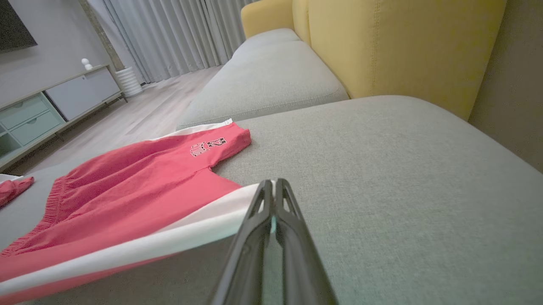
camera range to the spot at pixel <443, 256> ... 164 mm
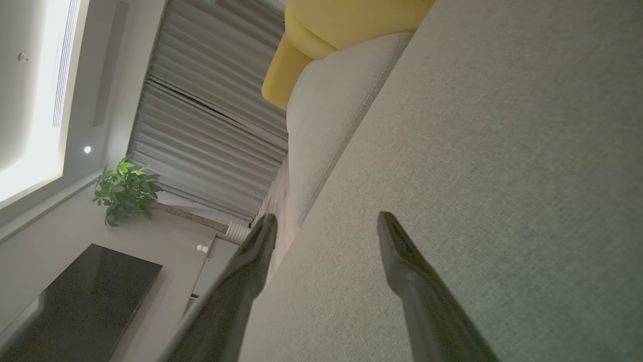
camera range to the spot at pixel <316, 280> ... 296 mm
